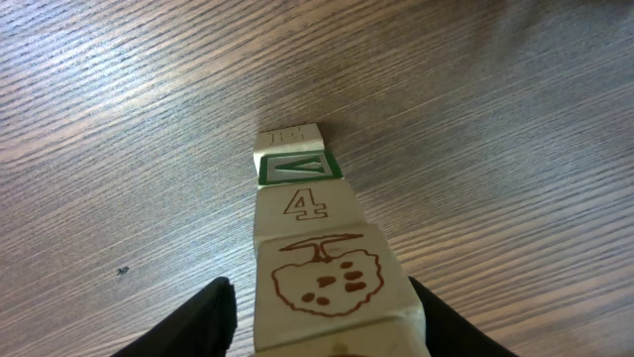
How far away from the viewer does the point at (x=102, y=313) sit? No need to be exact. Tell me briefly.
The point at (x=102, y=313) sits about 20 centimetres away.

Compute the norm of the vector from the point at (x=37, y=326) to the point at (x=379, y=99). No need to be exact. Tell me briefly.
About 25 centimetres, straight-line.

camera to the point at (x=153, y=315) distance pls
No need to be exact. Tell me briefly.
Somewhere near 21 centimetres.

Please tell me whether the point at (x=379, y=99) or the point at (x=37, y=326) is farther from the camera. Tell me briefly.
The point at (x=37, y=326) lies farther out.

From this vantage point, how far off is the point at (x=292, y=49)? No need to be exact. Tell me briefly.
Approximately 15 centimetres.

